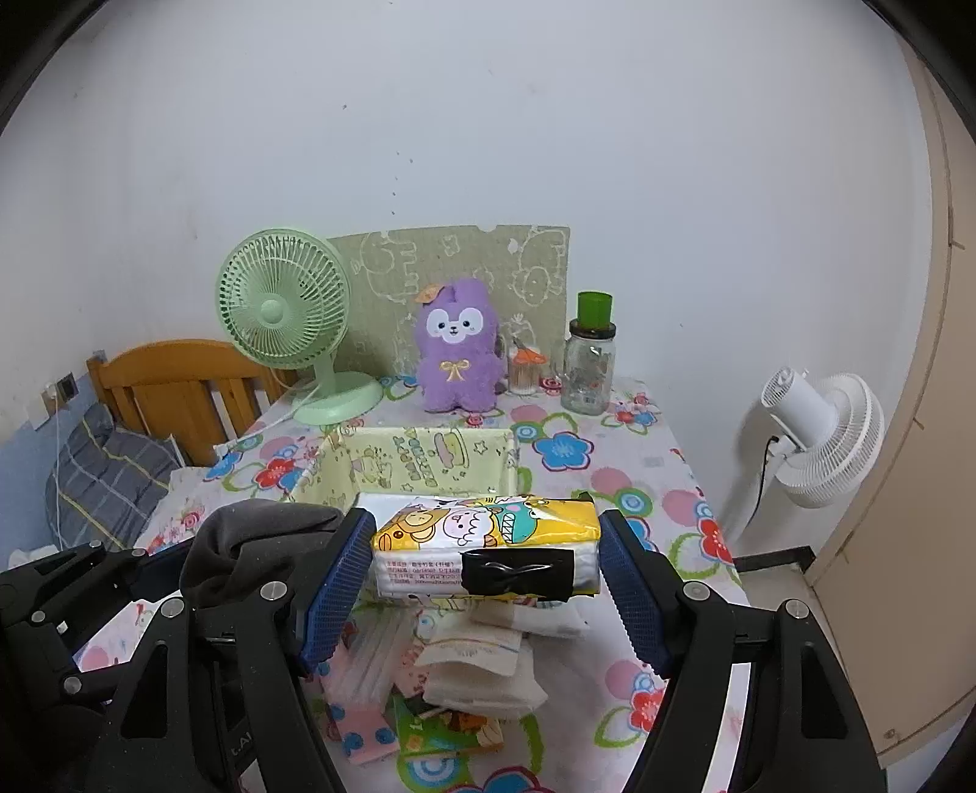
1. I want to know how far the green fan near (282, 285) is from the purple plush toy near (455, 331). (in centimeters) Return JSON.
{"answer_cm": 27.4}
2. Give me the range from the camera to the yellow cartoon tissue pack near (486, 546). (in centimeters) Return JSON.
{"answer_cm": 10.6}
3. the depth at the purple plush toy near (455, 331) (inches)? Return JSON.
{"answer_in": 22.8}
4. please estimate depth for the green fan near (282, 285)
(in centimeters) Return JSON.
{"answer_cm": 42.5}
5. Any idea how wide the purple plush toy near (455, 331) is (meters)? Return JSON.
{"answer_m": 0.123}
